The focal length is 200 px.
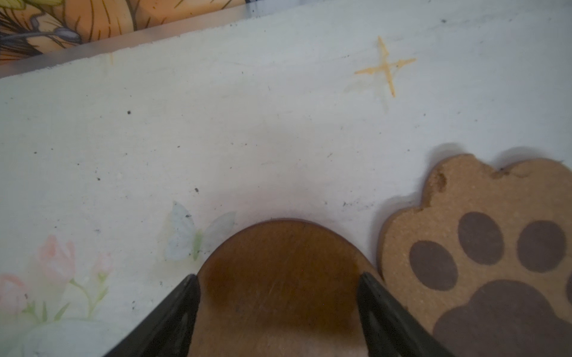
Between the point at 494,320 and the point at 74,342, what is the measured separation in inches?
9.00

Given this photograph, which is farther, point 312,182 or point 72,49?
point 72,49

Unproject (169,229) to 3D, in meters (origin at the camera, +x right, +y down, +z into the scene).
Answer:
(-0.071, 0.029, 0.121)

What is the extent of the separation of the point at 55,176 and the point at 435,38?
0.26 m

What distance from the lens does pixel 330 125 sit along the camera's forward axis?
12.1 cm

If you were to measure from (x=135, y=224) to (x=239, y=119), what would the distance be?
0.292 ft

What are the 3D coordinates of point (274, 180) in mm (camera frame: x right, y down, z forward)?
(-7, 1, 120)

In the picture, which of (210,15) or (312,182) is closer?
(312,182)

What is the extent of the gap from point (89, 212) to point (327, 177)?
15.1 centimetres

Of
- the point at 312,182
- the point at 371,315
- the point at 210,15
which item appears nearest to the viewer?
the point at 371,315

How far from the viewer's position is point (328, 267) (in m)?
0.10

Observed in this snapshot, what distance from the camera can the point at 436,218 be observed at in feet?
0.35

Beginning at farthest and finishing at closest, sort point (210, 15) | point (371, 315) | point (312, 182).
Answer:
point (210, 15) → point (312, 182) → point (371, 315)

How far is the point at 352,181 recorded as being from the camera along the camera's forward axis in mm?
117

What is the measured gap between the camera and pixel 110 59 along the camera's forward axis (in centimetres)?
13.4

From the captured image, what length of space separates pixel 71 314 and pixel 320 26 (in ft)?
0.74

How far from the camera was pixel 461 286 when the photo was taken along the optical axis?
105mm

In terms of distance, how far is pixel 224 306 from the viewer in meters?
0.10

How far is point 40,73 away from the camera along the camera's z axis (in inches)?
5.35

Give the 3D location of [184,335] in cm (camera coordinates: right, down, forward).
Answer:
(-4.2, 6.0, 8.3)

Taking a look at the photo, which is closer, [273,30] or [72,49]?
[273,30]

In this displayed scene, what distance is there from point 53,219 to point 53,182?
0.02 metres

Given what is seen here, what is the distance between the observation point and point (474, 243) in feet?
0.35
